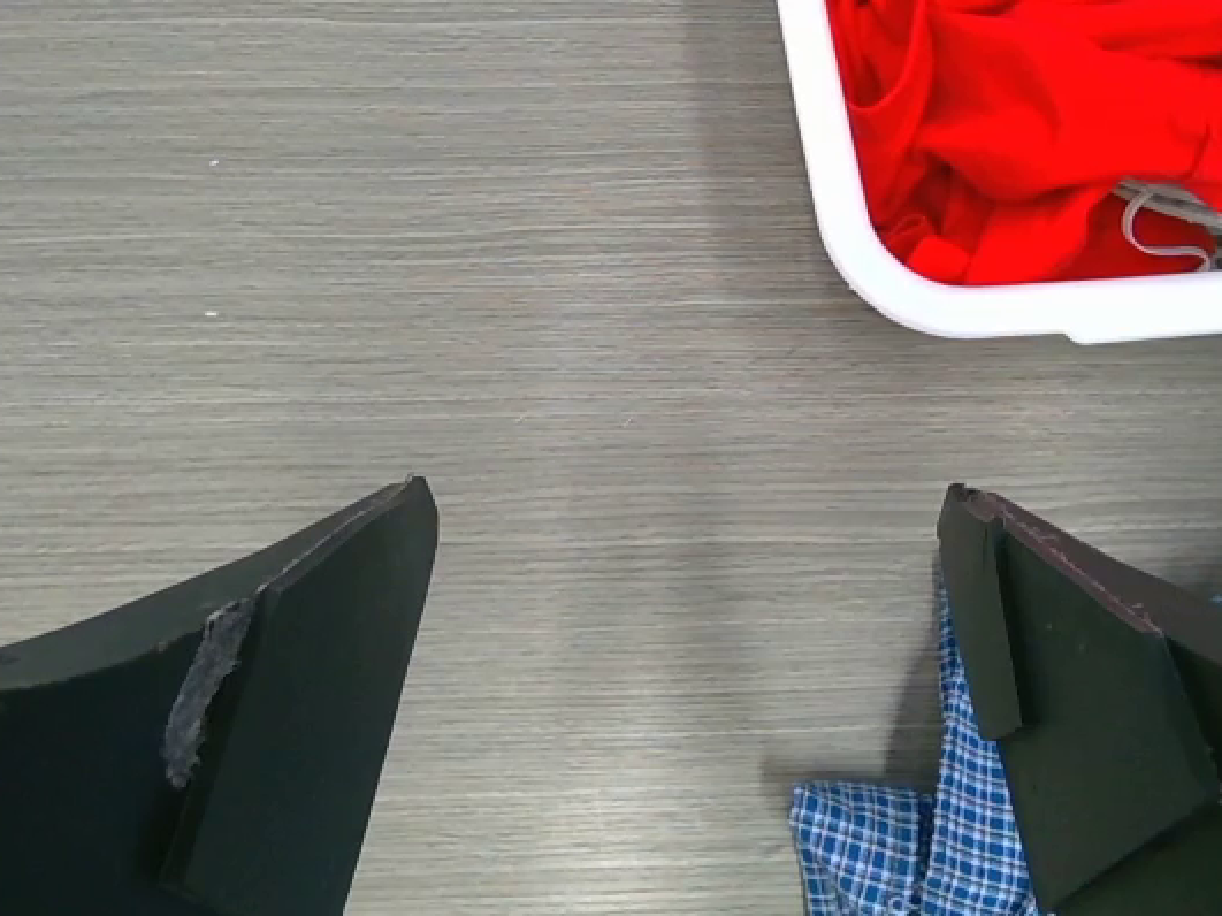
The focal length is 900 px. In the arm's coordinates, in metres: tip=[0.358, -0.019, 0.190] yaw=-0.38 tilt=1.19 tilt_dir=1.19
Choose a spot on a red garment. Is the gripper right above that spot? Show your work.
Red garment: at (1071, 33)
Where the gripper would land: (684, 604)
Offset right in the image ≈ 0.103 m
Offset up in the image ≈ 0.141 m
Image right, in the arm's axes = (cos(yaw), sin(yaw)) = (cos(-0.38), sin(-0.38)) = (0.929, -0.371)
Image up, in the arm's axes = (-sin(yaw), cos(yaw)) = (0.371, 0.929)
Move = offset right × image right + offset up × image up = 0.103 × (0.929, -0.371) + 0.141 × (0.371, 0.929) = (0.148, 0.093) m
Target = tip + move = (0.358, -0.019) + (0.148, 0.093) = (0.506, 0.074) m
Length of the move = √(0.148² + 0.093²) = 0.175 m
Lined up (within 0.02 m)? 0.175 ≥ 0.02, so no
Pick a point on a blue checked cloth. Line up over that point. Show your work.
Blue checked cloth: at (933, 861)
Where the gripper would land: (684, 604)
Offset right in the image ≈ 0.073 m
Offset up in the image ≈ -0.076 m
Image right, in the arm's axes = (cos(yaw), sin(yaw)) = (cos(-0.38), sin(-0.38)) = (0.929, -0.371)
Image up, in the arm's axes = (-sin(yaw), cos(yaw)) = (0.371, 0.929)
Move = offset right × image right + offset up × image up = 0.073 × (0.929, -0.371) + (-0.076) × (0.371, 0.929) = (0.040, -0.098) m
Target = tip + move = (0.358, -0.019) + (0.040, -0.098) = (0.398, -0.117) m
Length of the move = √(0.040² + (-0.098)²) = 0.106 m
Already lined up (within 0.02 m)? 0.106 ≥ 0.02, so no
